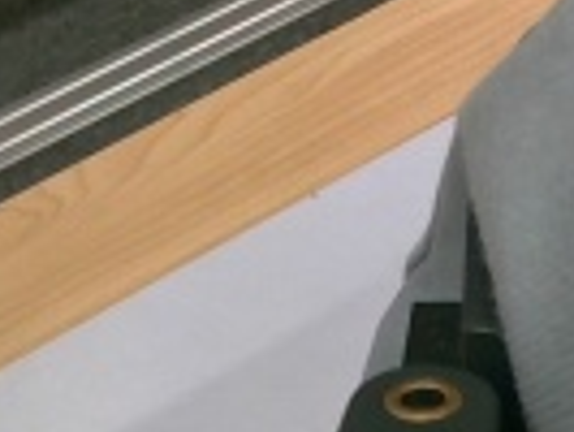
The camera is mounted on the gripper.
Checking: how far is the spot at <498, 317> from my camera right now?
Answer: approx. 3.4 inches
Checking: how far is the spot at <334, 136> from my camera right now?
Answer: approx. 18.6 inches
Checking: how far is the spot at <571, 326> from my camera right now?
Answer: approx. 2.8 inches
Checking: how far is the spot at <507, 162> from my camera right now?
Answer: approx. 3.4 inches
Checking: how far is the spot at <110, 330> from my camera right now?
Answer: approx. 16.7 inches
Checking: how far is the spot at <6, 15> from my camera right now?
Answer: approx. 56.7 inches
